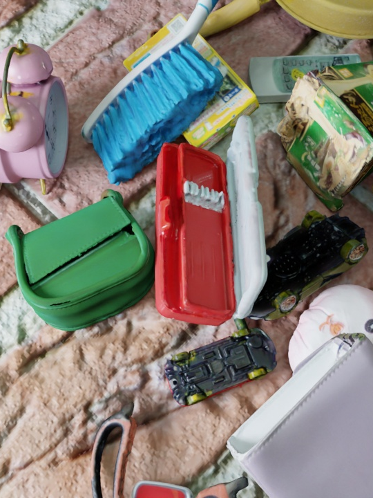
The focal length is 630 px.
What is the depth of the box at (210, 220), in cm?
60.0
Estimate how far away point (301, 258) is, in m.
0.609
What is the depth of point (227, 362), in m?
0.583
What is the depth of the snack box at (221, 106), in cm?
70.3
